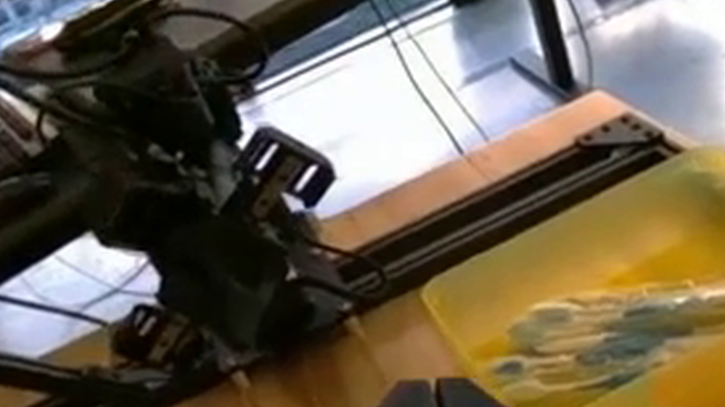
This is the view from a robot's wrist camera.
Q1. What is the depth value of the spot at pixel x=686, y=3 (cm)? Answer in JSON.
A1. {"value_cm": 316.4}

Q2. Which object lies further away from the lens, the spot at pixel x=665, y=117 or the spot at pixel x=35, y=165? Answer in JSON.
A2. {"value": "spot at pixel x=665, y=117"}

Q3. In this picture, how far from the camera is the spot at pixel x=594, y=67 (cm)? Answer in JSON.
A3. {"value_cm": 300.0}

